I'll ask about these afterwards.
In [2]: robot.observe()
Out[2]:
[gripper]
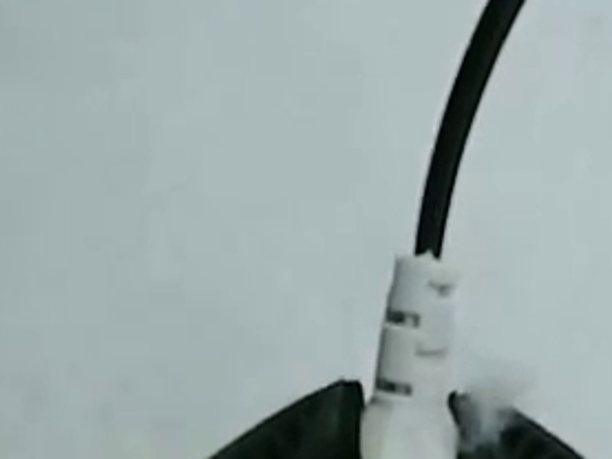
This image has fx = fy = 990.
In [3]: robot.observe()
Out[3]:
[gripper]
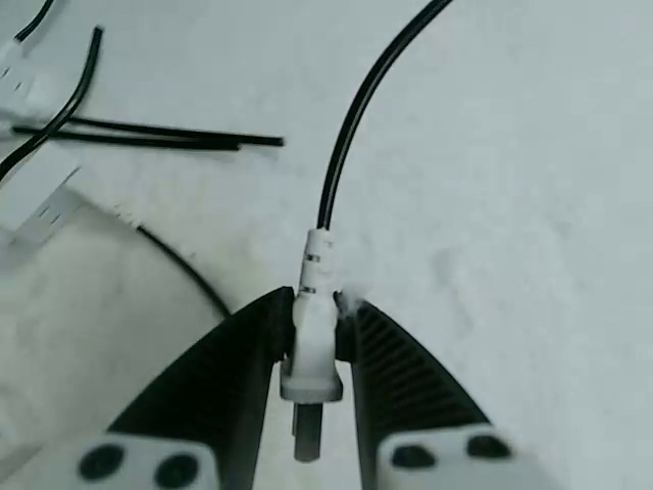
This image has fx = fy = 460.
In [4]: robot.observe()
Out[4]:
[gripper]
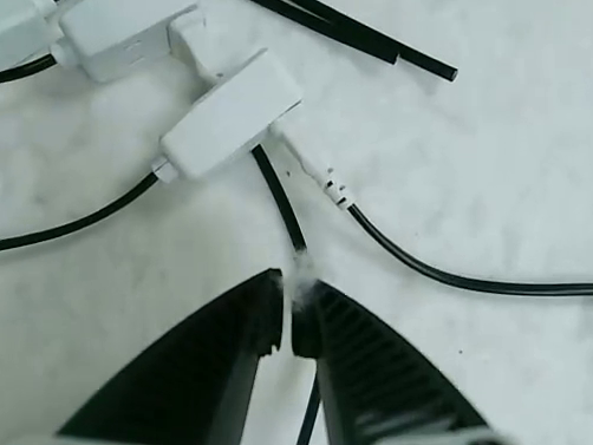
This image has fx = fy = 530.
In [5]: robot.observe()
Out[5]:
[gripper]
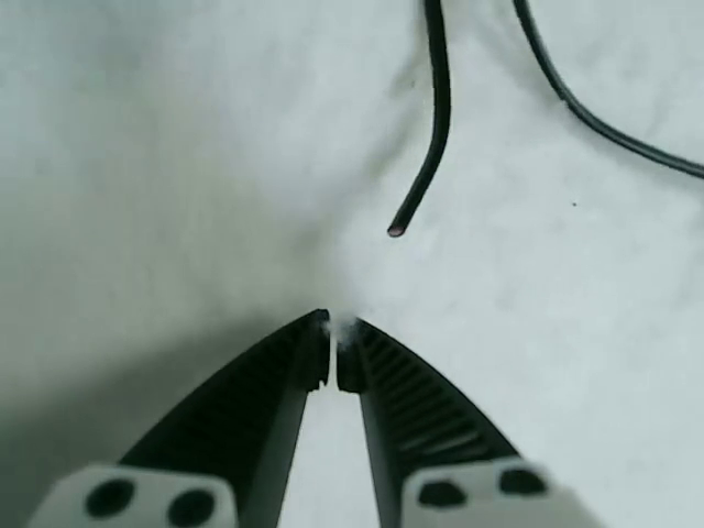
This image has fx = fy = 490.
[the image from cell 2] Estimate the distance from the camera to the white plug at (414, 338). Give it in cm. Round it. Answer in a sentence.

That's 13 cm.

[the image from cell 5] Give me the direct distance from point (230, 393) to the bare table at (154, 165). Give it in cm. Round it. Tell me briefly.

Looks like 6 cm.

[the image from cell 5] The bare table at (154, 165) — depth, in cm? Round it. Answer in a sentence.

That's 13 cm.

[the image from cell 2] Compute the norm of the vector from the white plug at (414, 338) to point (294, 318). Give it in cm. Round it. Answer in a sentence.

It comes to 14 cm.

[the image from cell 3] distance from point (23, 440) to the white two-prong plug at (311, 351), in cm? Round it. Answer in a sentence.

I'd say 17 cm.

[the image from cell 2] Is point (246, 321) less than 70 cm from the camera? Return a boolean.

True

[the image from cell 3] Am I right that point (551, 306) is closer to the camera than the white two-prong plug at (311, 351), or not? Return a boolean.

False

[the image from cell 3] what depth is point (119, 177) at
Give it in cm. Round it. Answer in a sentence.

The depth is 25 cm.

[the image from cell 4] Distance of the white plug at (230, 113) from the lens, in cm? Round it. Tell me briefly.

Looks like 17 cm.

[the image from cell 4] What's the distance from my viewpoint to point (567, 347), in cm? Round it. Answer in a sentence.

Its depth is about 18 cm.

